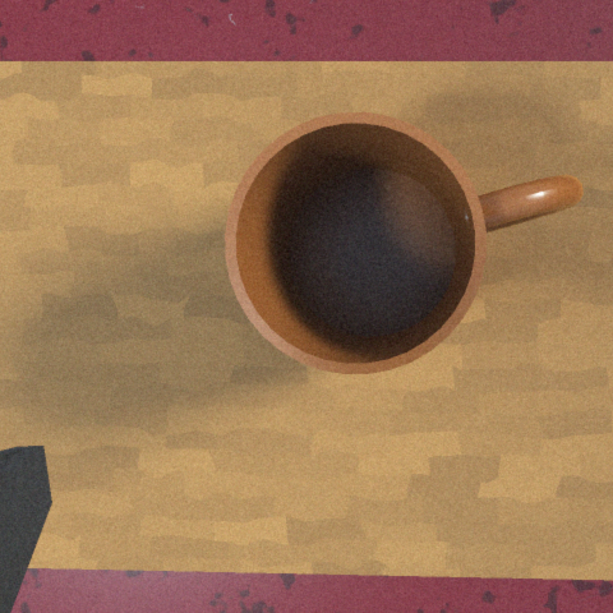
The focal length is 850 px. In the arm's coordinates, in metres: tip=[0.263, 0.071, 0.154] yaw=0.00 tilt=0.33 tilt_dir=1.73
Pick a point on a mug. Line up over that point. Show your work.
Mug: at (367, 240)
Going straight down, the gripper lands at: (391, 352)
Offset right in the picture ≈ -0.010 m
Offset up in the picture ≈ 0.044 m
Picture right, in the arm's axes = (cos(yaw), sin(yaw)) = (cos(0.00), sin(0.00)) = (1.000, 0.000)
Picture up, in the arm's axes = (-sin(yaw), cos(yaw)) = (0.000, 1.000)
Move = offset right × picture right + offset up × picture up = -0.010 × (1.000, 0.000) + 0.044 × (0.000, 1.000) = (-0.010, 0.044) m
Goal = tip + move = (0.263, 0.071) + (-0.010, 0.044) = (0.253, 0.115) m
Distance to move = √((-0.010)² + 0.044²) = 0.045 m
Lined up before moving (within 0.02 m)? 0.045 ≥ 0.02, so no
